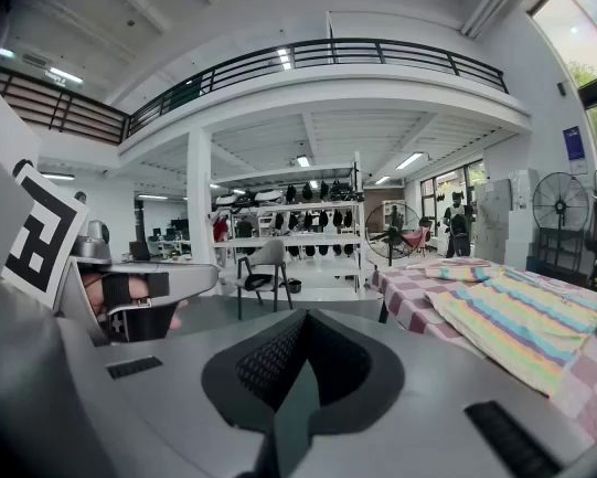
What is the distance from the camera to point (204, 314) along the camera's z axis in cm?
170.8

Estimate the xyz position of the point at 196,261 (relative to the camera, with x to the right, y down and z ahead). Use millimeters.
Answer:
(-1362, 306, 2071)

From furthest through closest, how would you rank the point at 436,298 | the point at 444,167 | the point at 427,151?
the point at 444,167 > the point at 427,151 > the point at 436,298

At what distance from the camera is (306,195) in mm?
2249

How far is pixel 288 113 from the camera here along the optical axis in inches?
68.13

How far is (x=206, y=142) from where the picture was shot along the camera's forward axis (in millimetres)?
1939

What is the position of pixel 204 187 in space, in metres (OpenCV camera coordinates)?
(-1.239, -0.666, 1.988)

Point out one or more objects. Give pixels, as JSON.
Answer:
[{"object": "standing fan", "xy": [563, 205]}]

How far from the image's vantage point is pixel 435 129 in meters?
2.165

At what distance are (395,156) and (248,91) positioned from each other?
3336mm

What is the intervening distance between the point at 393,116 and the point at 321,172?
167.8 centimetres

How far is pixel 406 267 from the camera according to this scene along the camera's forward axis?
712mm

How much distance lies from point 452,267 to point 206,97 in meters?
2.934

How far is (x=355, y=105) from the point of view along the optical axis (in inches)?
61.36

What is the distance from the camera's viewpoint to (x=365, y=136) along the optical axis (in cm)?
273.4

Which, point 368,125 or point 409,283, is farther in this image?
point 368,125

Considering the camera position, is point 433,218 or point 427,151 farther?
point 433,218

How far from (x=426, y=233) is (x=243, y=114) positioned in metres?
5.232
